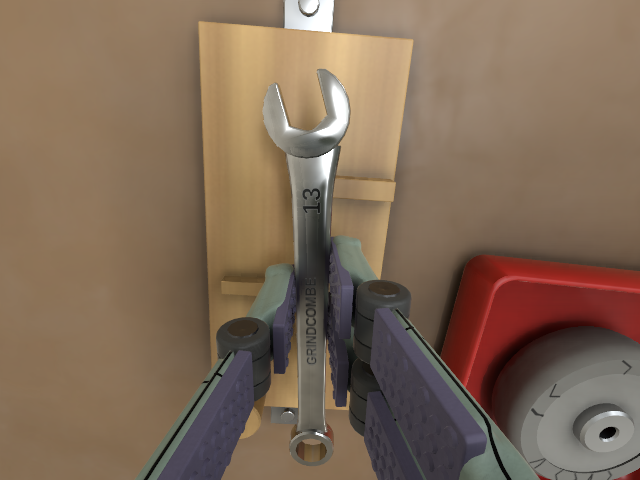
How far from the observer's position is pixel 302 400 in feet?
0.485

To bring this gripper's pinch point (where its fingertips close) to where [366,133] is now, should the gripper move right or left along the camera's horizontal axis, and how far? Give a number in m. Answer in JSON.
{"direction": "right", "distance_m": 0.027}

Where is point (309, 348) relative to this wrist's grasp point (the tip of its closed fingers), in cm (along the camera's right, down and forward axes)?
(-0.1, 2.2, 1.1)

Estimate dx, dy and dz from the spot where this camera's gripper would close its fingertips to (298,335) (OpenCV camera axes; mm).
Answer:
(-6, 16, 9)

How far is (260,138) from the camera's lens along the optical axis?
0.164 m

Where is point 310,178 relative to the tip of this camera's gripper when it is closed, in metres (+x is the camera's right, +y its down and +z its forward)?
(0.000, -0.047, -0.011)

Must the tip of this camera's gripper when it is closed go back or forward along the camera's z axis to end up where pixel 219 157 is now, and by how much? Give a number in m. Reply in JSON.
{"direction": "forward", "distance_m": 0.038}

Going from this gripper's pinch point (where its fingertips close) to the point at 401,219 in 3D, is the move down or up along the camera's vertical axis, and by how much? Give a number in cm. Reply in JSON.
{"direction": "up", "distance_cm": 3.6}

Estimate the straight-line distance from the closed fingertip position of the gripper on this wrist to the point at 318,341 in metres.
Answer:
0.021

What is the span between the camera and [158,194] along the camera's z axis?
18.2 centimetres

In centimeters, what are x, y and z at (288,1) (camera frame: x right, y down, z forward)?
(-1.5, -11.2, 15.2)

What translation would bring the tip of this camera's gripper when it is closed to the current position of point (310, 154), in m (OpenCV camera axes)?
(0.000, -0.054, -0.015)

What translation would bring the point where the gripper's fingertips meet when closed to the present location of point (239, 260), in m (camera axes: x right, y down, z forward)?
(-0.043, -0.013, 0.056)

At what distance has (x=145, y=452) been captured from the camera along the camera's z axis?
24.1 centimetres

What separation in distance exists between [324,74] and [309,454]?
0.168m

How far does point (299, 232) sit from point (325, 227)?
0.010 meters

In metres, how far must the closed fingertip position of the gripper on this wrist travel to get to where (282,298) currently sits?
0.021

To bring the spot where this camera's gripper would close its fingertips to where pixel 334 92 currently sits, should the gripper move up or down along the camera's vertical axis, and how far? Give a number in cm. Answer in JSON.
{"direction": "up", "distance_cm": 7.3}

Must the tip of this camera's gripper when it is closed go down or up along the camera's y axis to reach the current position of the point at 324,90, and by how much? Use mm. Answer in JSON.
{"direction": "up", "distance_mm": 74}
